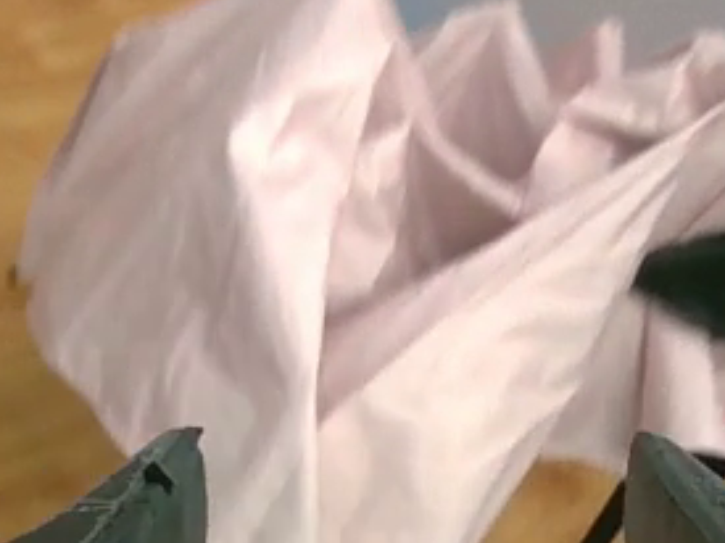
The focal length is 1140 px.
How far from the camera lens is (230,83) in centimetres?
28.9

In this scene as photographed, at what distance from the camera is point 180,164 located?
0.279 metres

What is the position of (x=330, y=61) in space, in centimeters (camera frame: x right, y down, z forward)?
(-0.7, -5.3, 29.1)

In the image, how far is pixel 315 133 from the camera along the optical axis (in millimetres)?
281

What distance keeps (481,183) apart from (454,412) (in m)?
0.071

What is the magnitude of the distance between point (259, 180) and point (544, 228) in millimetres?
70

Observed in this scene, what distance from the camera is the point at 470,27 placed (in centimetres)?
36.0

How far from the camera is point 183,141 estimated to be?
0.934ft

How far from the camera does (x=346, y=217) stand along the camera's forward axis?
0.294 metres

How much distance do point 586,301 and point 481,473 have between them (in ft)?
0.169

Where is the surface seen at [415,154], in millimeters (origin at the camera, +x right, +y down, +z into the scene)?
(15, -32, 313)

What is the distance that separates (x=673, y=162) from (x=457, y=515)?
0.112 meters

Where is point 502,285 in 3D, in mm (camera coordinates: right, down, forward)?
(34, 4, 271)

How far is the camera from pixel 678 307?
1.080 feet

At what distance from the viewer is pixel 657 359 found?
0.334 meters

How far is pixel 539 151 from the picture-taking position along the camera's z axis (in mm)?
310
